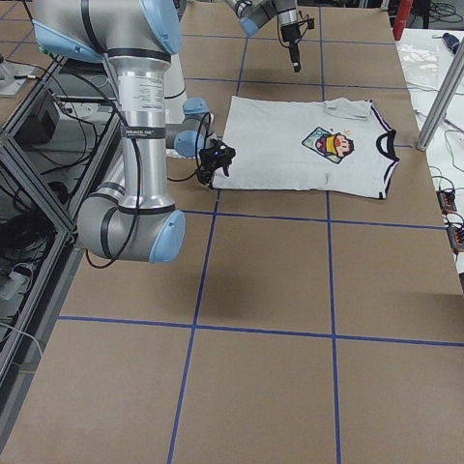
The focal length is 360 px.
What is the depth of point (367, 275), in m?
1.120
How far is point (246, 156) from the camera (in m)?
1.425
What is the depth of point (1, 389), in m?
1.689
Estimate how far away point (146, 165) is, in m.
0.703
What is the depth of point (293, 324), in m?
1.027
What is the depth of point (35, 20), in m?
0.642
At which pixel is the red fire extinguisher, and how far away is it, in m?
(402, 14), 2.022 m
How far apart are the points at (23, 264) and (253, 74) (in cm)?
156.7
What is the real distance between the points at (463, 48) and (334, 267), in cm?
78.6
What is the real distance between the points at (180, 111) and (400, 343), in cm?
108.1
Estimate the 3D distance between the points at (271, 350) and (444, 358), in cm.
47.2
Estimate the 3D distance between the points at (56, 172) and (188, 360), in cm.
193.4
